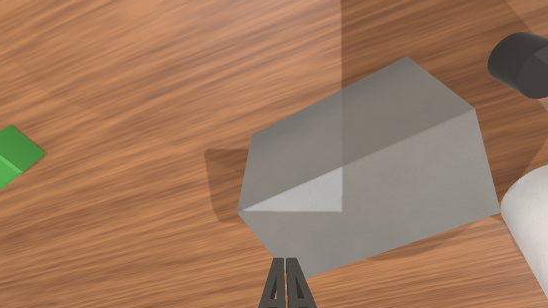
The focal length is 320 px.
Question: How far is the cylinder at column 533, row 64 from where the fingertips are?
Answer: Close to 15.6 centimeters.

